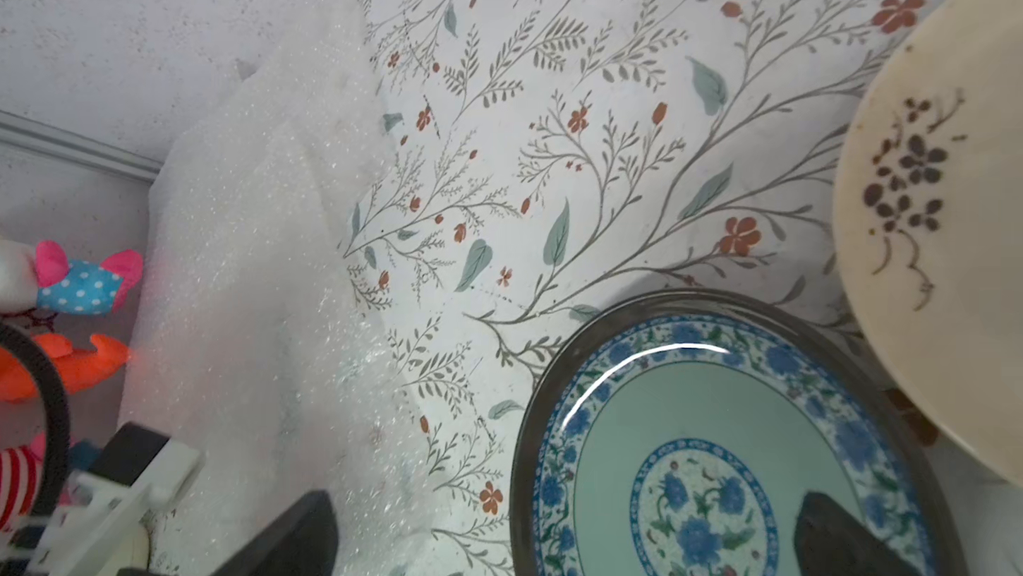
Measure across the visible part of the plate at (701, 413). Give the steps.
Actual size ~ 14.9 cm
Edges: (513, 492), (934, 482)
Size in the image = sqrt((934 - 513)**2 + (492 - 482)**2) = 421 px
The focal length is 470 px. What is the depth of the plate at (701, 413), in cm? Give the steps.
Depth = focal length * actual size / size in the image = 470 * 14.9 / 421 = 16.6 cm
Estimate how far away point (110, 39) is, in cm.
56.4
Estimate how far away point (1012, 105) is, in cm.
14.3
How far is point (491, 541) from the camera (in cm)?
22.9
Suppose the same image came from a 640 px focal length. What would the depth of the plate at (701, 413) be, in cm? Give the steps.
Depth = focal length * actual size / size in the image = 640 * 14.9 / 421 = 22.7 cm
